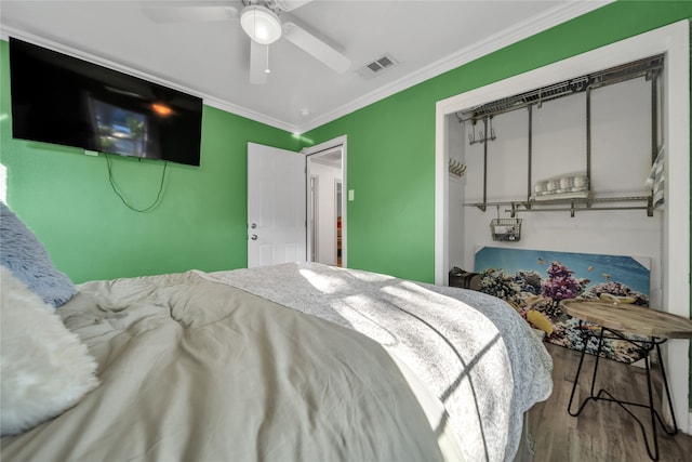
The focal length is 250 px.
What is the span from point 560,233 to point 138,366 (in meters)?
3.34

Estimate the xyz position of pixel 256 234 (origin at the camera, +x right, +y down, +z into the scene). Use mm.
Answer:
(-1145, 42, 3248)

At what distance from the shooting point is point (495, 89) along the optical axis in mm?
2027

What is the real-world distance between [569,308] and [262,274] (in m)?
1.94

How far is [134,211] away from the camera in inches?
97.8

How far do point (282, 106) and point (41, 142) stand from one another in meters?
2.15

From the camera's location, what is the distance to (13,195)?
6.42 feet

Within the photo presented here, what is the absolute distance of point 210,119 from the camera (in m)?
2.91

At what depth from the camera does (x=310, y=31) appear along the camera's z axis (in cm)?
191

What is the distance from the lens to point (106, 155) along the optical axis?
2332 mm

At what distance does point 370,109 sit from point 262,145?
4.74ft

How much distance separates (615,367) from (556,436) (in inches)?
49.7

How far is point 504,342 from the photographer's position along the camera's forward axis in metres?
0.93

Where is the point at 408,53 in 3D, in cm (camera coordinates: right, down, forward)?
(54, -153, 219)

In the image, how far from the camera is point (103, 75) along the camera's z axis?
7.25 ft

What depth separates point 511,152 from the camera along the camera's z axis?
2.90 metres

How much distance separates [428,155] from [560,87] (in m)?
1.40

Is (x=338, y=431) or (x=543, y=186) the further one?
(x=543, y=186)

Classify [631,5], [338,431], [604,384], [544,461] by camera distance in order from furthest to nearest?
[604,384] → [631,5] → [544,461] → [338,431]

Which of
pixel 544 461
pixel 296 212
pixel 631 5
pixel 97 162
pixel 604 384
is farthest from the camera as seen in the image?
pixel 296 212

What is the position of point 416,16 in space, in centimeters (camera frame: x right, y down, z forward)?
(50, -152, 180)

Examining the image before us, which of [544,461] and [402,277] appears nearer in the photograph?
[544,461]

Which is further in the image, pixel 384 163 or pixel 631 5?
pixel 384 163
